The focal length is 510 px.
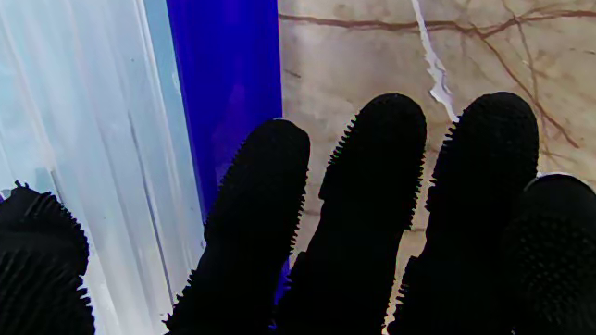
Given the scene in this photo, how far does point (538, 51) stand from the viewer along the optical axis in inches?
4.56

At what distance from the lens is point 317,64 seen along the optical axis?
0.15 m

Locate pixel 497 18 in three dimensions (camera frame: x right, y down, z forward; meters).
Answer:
(0.045, -0.034, 0.117)

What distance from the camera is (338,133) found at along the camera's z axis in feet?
0.51

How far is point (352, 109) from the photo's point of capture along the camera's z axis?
0.15 meters

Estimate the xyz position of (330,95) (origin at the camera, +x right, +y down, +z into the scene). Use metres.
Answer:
(0.009, -0.021, 0.150)

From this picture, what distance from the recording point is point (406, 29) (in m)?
0.13

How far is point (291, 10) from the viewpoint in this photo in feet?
0.47

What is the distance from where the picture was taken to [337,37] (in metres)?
0.14

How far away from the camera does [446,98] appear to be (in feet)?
0.43

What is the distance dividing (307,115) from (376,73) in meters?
0.03

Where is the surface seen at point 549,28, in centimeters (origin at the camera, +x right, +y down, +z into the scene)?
(5.4, -3.0, 11.3)

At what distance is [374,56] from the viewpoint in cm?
13.7
